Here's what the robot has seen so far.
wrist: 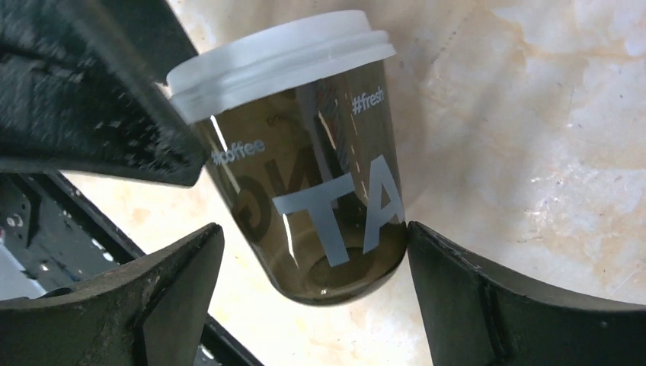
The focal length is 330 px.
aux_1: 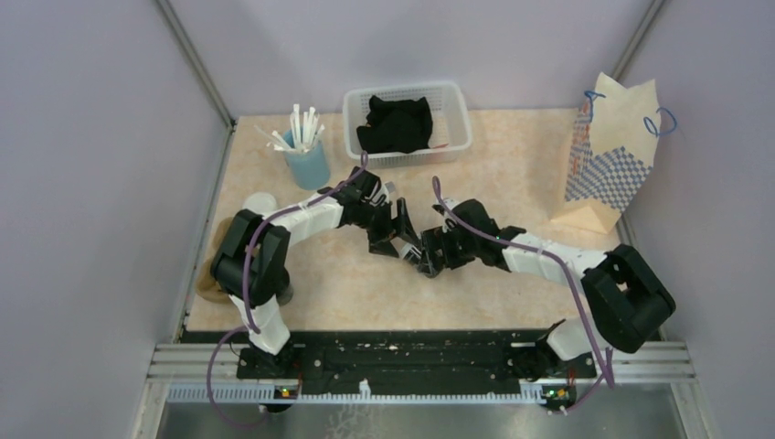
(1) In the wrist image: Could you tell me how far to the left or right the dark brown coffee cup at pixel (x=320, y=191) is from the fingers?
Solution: 0.3 cm to the right to line up with the dark brown coffee cup at pixel (x=320, y=191).
